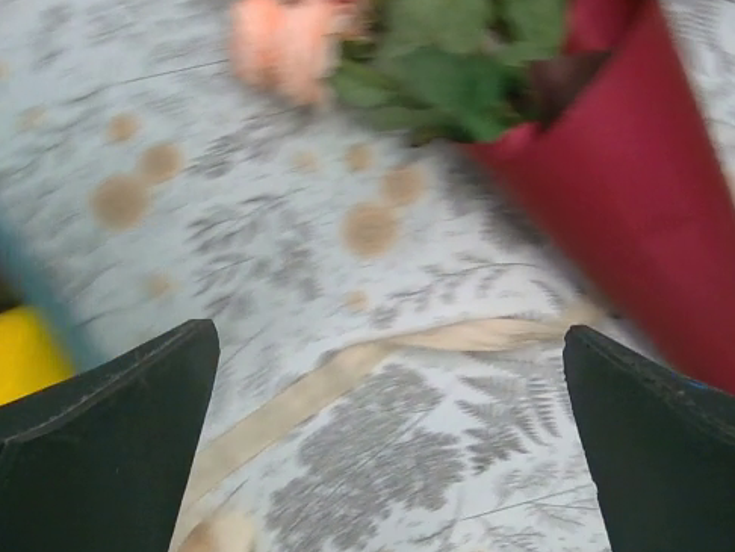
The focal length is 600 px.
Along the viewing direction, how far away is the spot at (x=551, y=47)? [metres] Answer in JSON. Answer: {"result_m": 0.41}
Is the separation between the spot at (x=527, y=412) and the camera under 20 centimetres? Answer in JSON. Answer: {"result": false}
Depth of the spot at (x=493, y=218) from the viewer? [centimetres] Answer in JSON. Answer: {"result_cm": 43}
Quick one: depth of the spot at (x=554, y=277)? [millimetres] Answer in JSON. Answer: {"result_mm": 428}
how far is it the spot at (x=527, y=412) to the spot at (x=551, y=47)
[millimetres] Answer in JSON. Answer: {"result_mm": 259}
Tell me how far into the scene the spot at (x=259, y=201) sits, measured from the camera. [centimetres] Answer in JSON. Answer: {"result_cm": 43}
